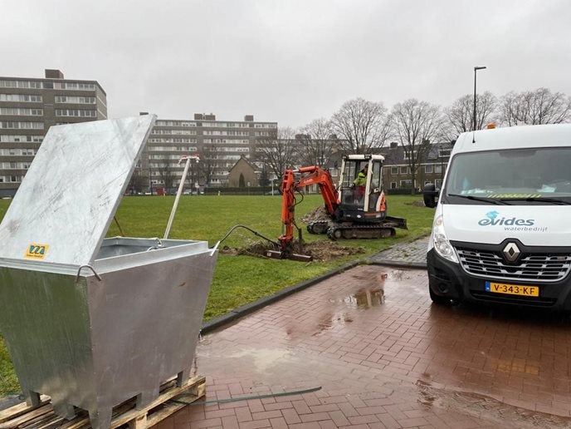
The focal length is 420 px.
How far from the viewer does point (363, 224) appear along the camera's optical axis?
15.4 m

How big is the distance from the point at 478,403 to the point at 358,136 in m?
60.7

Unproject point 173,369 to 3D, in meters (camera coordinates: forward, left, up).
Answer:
(3.35, 0.89, -1.23)

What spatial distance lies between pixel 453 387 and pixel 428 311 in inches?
97.4

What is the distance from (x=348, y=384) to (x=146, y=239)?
2.33m

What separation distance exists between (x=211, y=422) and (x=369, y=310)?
3697 mm

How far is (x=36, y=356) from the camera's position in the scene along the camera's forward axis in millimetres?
2908

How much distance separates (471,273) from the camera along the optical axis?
559 cm

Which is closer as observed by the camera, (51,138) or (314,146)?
(51,138)

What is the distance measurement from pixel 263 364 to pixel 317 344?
0.86 metres

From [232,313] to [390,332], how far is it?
7.24 ft

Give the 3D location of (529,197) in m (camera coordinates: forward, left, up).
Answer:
(5.74, -3.34, 0.23)

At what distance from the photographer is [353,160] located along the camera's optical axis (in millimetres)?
15797

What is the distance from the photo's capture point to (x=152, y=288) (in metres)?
2.92

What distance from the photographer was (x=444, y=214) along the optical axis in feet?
19.9

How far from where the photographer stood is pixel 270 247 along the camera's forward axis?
39.2ft

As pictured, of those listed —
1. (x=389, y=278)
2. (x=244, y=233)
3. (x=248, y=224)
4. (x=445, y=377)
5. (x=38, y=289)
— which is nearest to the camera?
(x=38, y=289)

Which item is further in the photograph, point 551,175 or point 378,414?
point 551,175

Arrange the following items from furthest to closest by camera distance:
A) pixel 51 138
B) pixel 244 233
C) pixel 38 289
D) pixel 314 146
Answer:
pixel 314 146 → pixel 244 233 → pixel 51 138 → pixel 38 289

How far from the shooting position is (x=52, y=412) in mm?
3045

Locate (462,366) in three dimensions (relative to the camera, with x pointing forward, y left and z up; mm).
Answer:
(4465, -1882, -1608)

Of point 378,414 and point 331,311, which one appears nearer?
point 378,414

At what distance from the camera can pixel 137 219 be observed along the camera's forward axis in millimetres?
22047
